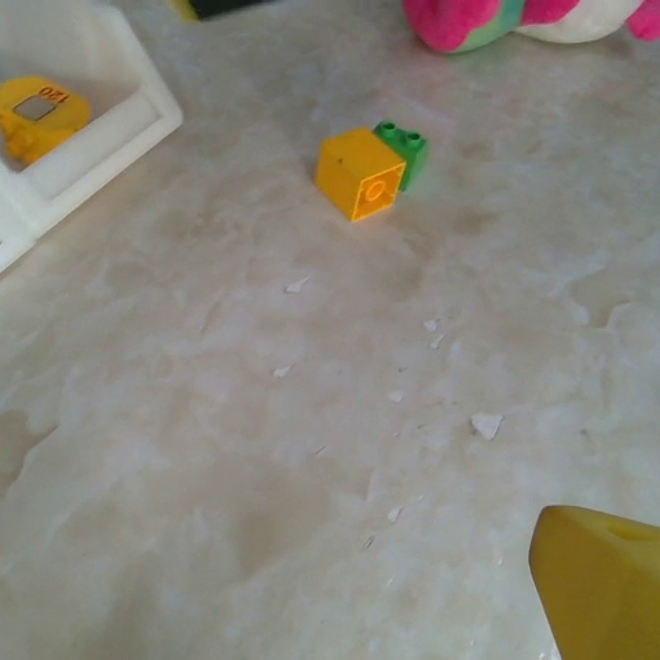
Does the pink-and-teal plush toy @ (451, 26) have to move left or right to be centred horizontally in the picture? left
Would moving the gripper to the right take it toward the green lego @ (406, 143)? Yes
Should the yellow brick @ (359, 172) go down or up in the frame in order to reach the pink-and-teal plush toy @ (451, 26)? up
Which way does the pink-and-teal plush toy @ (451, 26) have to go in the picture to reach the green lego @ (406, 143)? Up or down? down
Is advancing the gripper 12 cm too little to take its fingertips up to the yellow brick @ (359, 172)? Yes
